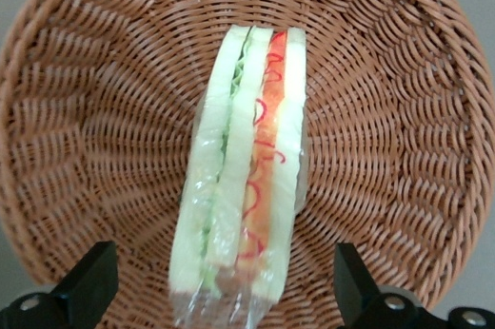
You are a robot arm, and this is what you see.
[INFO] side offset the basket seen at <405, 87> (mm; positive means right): 109
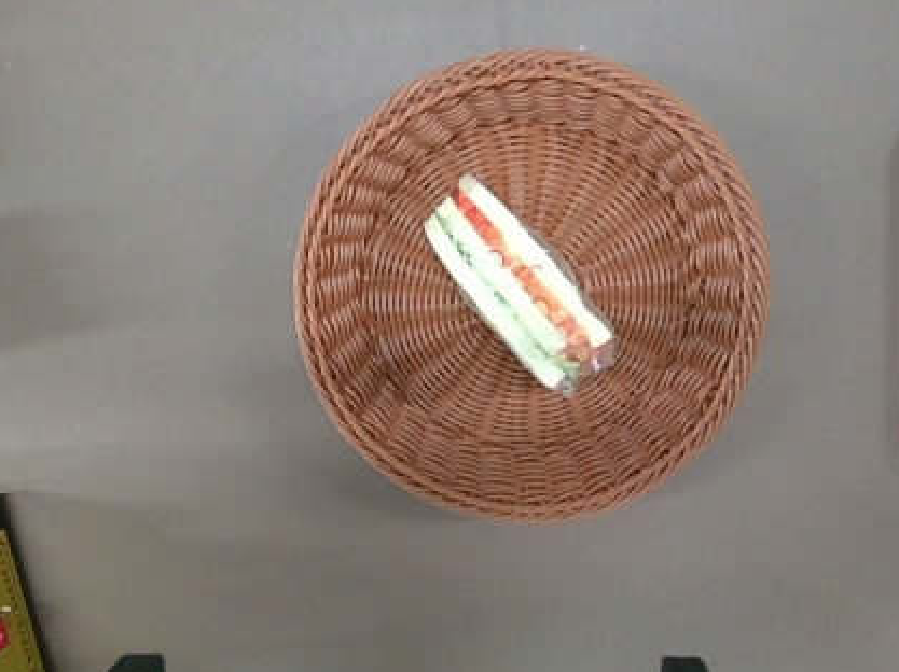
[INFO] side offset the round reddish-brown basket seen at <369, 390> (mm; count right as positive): -61
